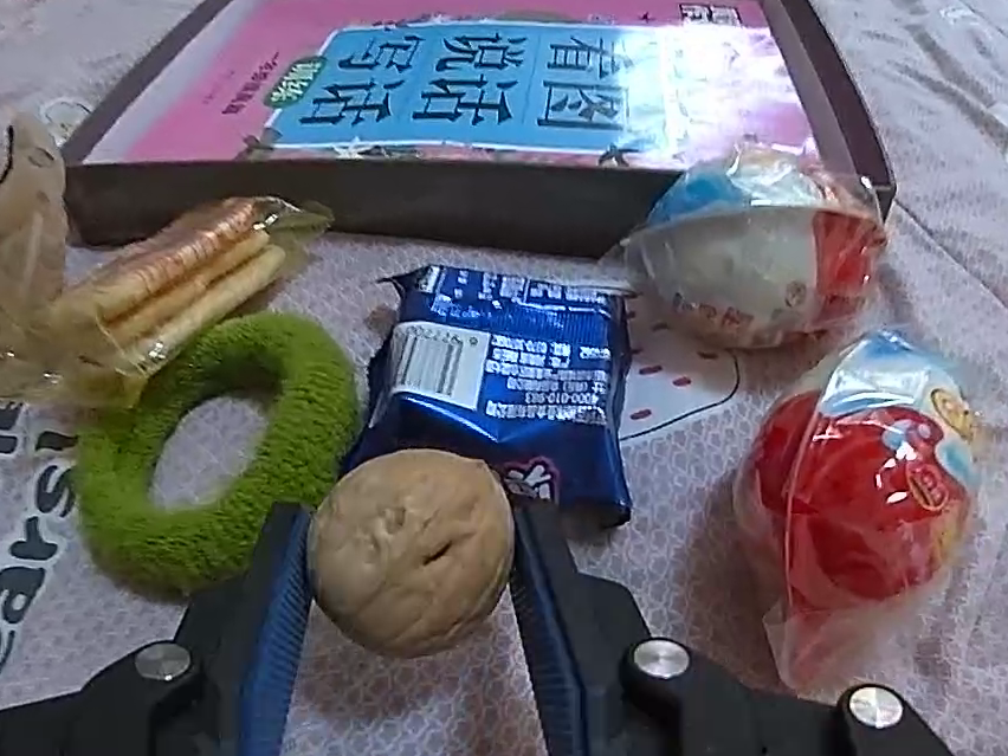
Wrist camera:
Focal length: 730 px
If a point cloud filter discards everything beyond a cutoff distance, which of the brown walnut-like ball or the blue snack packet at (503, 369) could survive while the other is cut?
the brown walnut-like ball
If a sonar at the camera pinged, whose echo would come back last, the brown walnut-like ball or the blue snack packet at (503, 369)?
the blue snack packet
